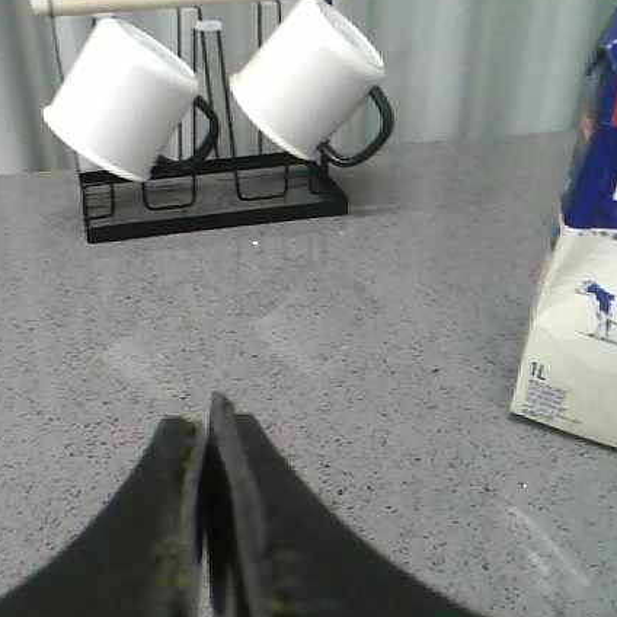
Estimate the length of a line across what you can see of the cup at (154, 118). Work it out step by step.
Real size ≈ 12.3 cm
Opposite edges: (71, 68), (208, 151)
Size in pixels = √((208 − 71)² + (151 − 68)²) = 160 px
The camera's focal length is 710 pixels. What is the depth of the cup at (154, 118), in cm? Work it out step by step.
Distance from the camera = focal length × real size ÷ size in pixels = 710 × 12.3 ÷ 160 = 54.6 cm
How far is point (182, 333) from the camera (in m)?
0.467
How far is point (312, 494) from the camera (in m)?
0.090
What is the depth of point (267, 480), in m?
0.094
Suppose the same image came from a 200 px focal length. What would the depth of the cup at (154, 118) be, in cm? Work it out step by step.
Distance from the camera = focal length × real size ÷ size in pixels = 200 × 12.3 ÷ 160 = 15.4 cm
